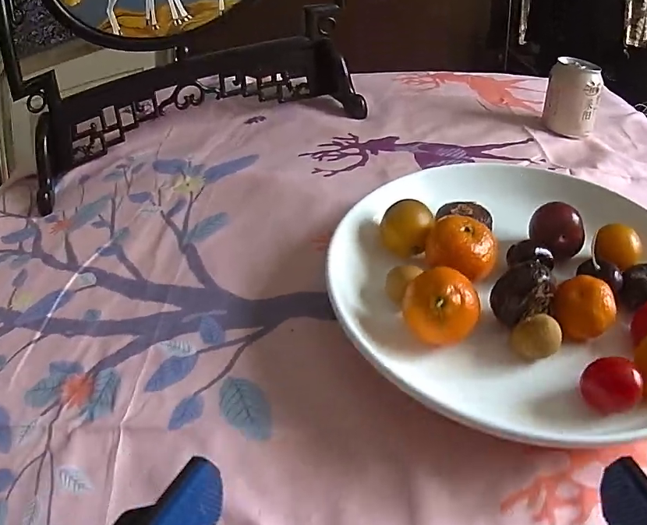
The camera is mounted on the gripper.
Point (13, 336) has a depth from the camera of 0.30 m.
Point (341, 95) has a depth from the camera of 0.57 m.
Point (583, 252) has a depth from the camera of 0.31 m.
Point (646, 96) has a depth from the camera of 1.05 m.
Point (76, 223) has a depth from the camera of 0.42 m.
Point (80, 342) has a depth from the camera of 0.29 m.
